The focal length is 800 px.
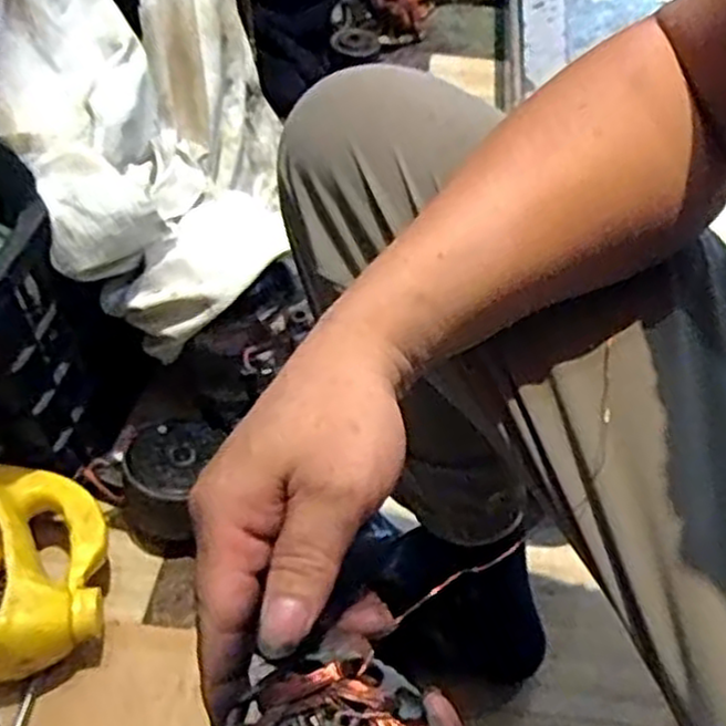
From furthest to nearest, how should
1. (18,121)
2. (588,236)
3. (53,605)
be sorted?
(18,121) → (53,605) → (588,236)

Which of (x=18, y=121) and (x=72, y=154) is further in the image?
(x=18, y=121)

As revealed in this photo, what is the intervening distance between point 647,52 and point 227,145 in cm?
71.2

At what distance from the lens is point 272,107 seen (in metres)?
1.135

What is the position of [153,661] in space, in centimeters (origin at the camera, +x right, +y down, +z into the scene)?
(-17.3, 25.0, 68.8)

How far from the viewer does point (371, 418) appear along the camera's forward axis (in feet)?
0.953

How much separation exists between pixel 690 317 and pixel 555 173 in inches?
4.42

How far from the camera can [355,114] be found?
0.421 metres

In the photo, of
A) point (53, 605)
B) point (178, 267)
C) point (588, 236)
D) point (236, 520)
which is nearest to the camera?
point (236, 520)

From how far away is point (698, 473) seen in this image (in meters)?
0.365

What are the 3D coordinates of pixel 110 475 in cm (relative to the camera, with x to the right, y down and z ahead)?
(-22.9, 10.3, 75.8)

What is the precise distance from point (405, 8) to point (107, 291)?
92.4 centimetres

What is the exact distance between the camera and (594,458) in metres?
0.373

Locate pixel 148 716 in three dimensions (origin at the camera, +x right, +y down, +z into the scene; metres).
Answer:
(-0.171, 0.286, 0.662)

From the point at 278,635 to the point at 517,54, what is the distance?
3.468ft

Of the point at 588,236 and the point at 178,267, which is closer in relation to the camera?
the point at 588,236

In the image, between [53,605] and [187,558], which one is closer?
[53,605]

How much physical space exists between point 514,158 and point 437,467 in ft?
0.777

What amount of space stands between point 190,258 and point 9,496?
0.249 m

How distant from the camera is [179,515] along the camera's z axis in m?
0.770

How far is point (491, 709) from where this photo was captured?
66.5 centimetres

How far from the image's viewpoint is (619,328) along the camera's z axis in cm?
39.6

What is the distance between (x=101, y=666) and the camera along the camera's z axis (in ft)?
2.247
